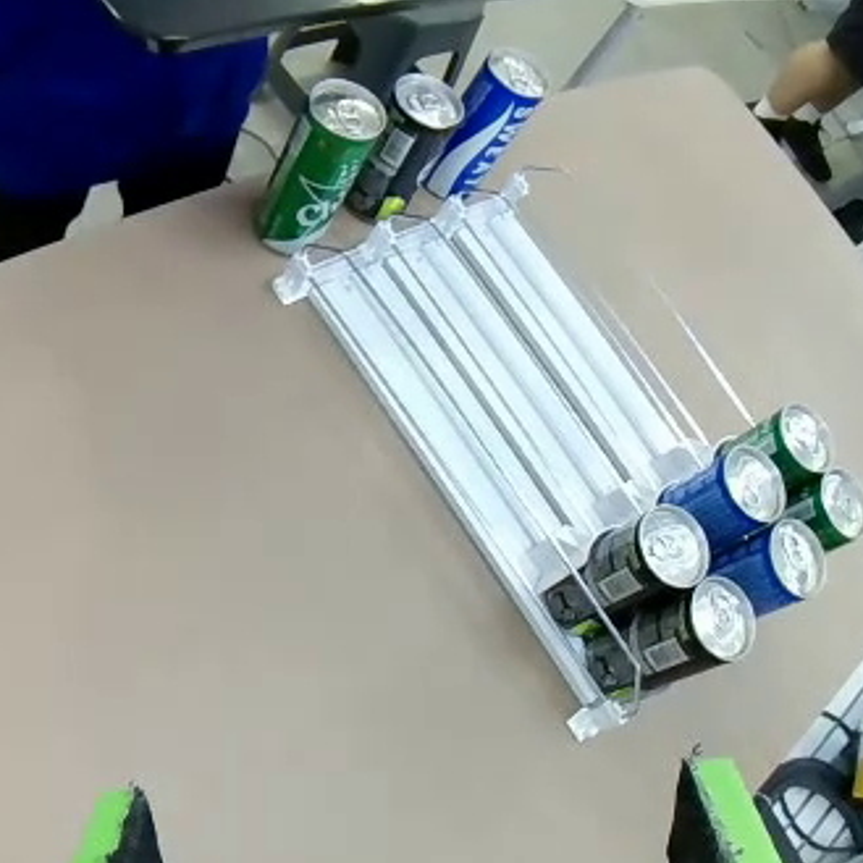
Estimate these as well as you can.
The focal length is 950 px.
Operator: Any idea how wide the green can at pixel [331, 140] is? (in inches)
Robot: 1.9
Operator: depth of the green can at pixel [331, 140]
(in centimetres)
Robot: 56.0
